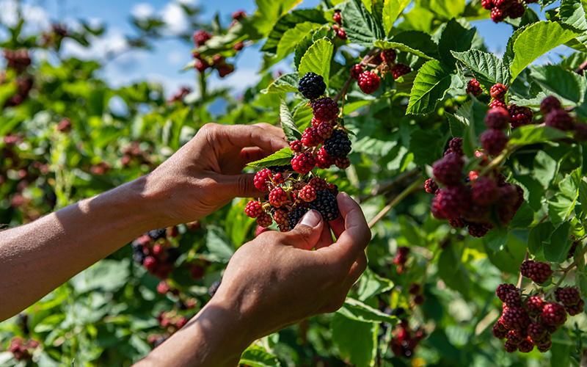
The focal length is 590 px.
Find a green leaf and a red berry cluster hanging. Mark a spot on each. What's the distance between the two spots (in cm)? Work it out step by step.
Green leaf: at (538, 42), depth ~ 49.4 cm
Red berry cluster hanging: at (304, 159), depth ~ 52.6 cm
Offset across the image ~ 21.8 cm
Depth offset = 52.6 - 49.4 = 3.2 cm
Straight-line distance = sqrt(offset across the image**2 + depth offset**2) = sqrt(21.8**2 + 3.2**2) = 22.0 cm
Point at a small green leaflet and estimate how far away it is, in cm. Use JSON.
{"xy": [275, 158], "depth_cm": 52.8}
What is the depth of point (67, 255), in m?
0.690
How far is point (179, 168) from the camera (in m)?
0.644
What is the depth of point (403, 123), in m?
0.685
